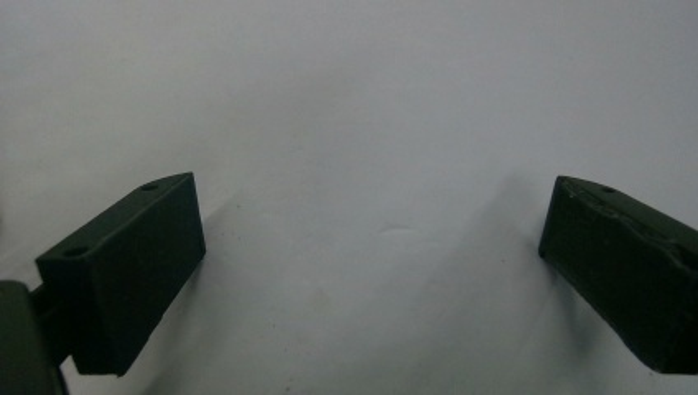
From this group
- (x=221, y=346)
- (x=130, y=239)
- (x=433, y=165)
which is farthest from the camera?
(x=433, y=165)

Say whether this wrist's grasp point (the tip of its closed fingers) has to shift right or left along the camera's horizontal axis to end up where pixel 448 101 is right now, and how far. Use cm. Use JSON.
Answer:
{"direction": "right", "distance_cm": 2.9}

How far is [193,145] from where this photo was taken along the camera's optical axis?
0.111 meters

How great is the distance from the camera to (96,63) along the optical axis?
12.4cm

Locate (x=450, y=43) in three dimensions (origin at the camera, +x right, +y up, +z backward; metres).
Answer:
(0.037, 0.057, -0.132)

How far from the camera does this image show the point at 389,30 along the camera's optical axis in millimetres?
134

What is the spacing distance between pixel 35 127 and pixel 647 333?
166 millimetres

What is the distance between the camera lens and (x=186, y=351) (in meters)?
0.087

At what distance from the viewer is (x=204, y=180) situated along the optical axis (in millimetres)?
107

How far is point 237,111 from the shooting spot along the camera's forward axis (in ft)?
0.384

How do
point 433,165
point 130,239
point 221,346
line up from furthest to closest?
point 433,165 > point 221,346 > point 130,239

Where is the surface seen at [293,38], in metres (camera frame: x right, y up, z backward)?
(-0.020, 0.058, -0.131)

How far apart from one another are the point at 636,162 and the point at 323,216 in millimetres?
101

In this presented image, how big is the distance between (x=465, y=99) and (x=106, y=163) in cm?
11.7

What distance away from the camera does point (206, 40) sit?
129 mm

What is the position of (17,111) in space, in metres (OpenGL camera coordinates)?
(-0.108, 0.028, -0.115)

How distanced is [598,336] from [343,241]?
7.0 centimetres

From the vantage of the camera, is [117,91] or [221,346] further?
[117,91]

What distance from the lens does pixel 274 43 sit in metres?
0.130

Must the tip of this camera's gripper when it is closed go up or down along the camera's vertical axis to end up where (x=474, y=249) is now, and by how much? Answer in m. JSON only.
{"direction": "down", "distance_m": 0.019}

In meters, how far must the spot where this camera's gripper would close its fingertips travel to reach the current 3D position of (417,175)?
0.016

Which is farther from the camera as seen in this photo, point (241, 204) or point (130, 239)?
point (241, 204)

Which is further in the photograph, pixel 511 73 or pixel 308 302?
pixel 511 73

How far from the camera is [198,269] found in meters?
0.096

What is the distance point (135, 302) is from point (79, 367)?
13 millimetres

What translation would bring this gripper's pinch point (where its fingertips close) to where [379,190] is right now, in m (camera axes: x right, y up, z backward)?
(0.004, -0.002, 0.001)

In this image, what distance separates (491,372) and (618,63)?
0.121 m
